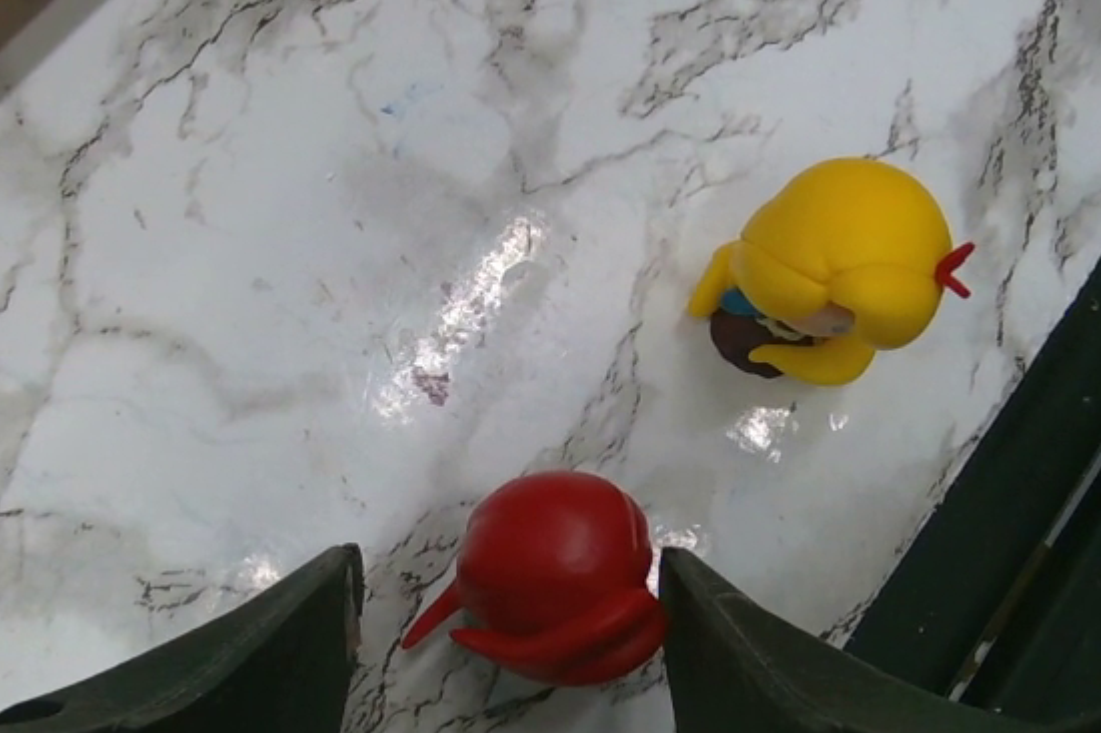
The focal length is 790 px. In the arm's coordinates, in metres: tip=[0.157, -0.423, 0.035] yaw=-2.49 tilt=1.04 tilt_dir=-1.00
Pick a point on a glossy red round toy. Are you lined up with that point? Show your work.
Glossy red round toy: pixel (557, 549)
Where the gripper would land if lowered straight down: (508, 569)
Error right in the image ≈ 0.005 m
Error up in the image ≈ 0.001 m
Image right, in the arm's axes = (cos(yaw), sin(yaw)) = (cos(-2.49), sin(-2.49)) = (-0.795, -0.606)
Image up, in the arm's axes = (-sin(yaw), cos(yaw)) = (0.606, -0.795)
Move = error right × image right + error up × image up = 0.005 × (-0.795, -0.606) + 0.001 × (0.606, -0.795) = (-0.003, -0.004) m
Goal = tip + move = (0.157, -0.423) + (-0.003, -0.004) = (0.154, -0.427) m
Distance to move = √((-0.003)² + (-0.004)²) = 0.005 m
Lined up (within 0.02 m)? 0.005 < 0.02, so yes
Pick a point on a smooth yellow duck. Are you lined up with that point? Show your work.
Smooth yellow duck: pixel (831, 279)
Where the gripper would land if lowered straight down: (508, 569)
Error right in the image ≈ 0.051 m
Error up in the image ≈ 0.047 m
Image right, in the arm's axes = (cos(yaw), sin(yaw)) = (cos(-2.49), sin(-2.49)) = (-0.795, -0.606)
Image up, in the arm's axes = (-sin(yaw), cos(yaw)) = (0.606, -0.795)
Move = error right × image right + error up × image up = 0.051 × (-0.795, -0.606) + 0.047 × (0.606, -0.795) = (-0.012, -0.068) m
Goal = tip + move = (0.157, -0.423) + (-0.012, -0.068) = (0.145, -0.491) m
Distance to move = √((-0.012)² + (-0.068)²) = 0.069 m
Lined up (within 0.02 m)? 0.069 ≥ 0.02, so no
